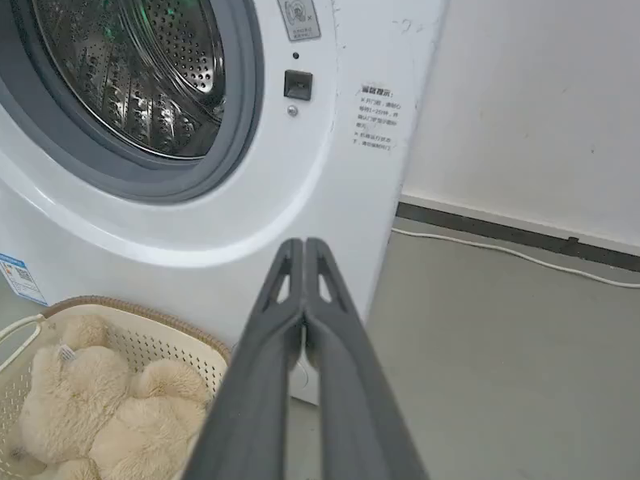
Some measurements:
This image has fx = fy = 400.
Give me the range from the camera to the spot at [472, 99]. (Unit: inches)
The camera is 30.3 inches from the spot at [472, 99].
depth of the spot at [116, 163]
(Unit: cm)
Roughly 46.9 centimeters.
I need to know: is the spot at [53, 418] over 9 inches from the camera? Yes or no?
yes
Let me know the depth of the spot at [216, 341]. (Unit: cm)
That's 50.0 centimeters.
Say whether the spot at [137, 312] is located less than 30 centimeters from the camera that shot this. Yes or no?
no
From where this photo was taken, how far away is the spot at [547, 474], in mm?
It's about 571 millimeters away.
